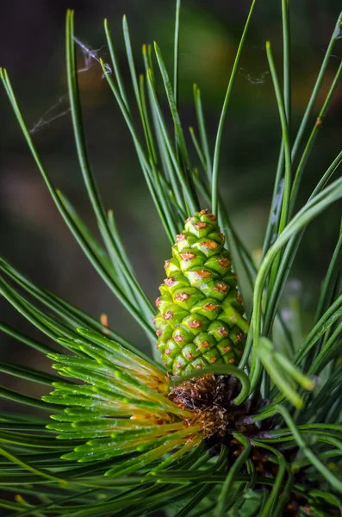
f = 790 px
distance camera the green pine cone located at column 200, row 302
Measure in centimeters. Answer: around 21.1 cm
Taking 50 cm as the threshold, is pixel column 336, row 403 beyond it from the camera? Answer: no
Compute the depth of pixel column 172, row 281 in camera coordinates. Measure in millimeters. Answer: around 215 mm
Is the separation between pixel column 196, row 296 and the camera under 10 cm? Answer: no
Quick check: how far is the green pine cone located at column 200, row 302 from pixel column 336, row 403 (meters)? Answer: around 0.059 m
